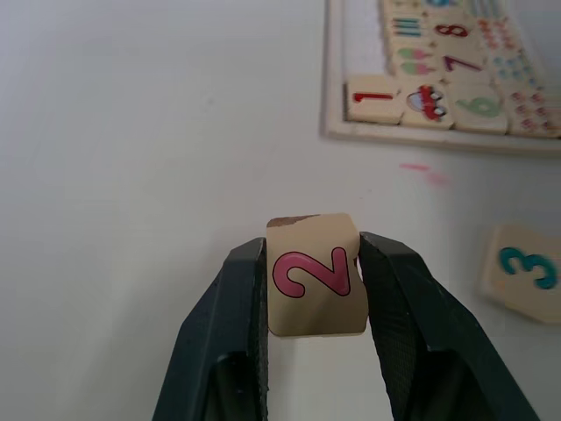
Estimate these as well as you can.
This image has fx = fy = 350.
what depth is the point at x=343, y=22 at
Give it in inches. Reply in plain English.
About 9.0 inches.
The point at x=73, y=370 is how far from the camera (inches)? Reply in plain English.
Looks like 4.4 inches.
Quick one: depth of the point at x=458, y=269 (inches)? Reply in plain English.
Roughly 5.3 inches.
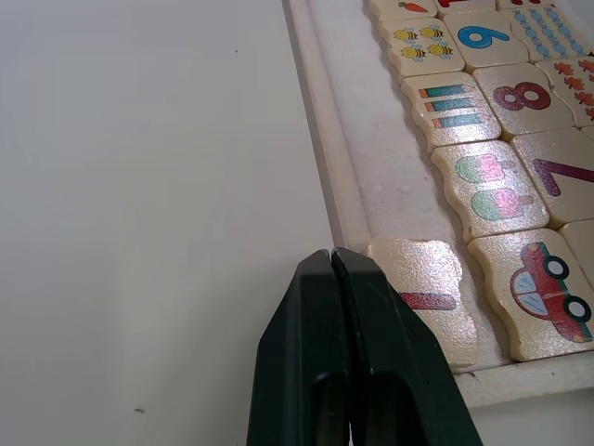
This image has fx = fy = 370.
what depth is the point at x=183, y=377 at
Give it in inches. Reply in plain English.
About 3.8 inches.
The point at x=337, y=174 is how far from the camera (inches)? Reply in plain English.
Looks like 4.9 inches.
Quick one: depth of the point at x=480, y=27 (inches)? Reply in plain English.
Roughly 6.3 inches.
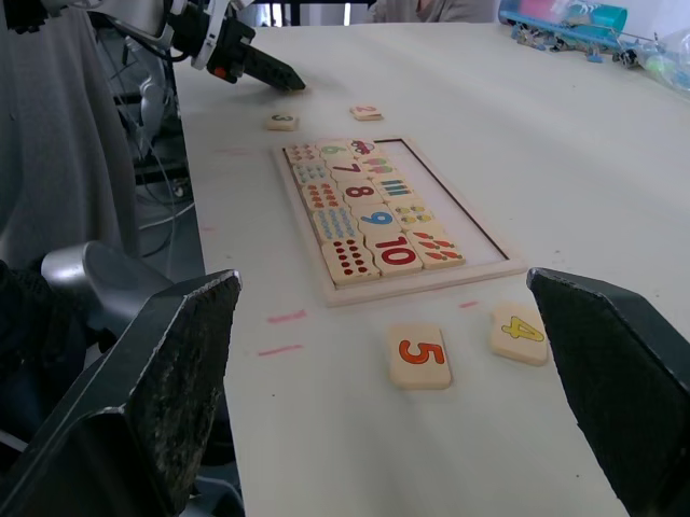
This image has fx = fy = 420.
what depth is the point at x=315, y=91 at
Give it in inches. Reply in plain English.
About 19.8 inches.
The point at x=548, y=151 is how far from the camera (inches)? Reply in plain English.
Looks like 15.5 inches.
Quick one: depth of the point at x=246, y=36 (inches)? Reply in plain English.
Roughly 17.4 inches.
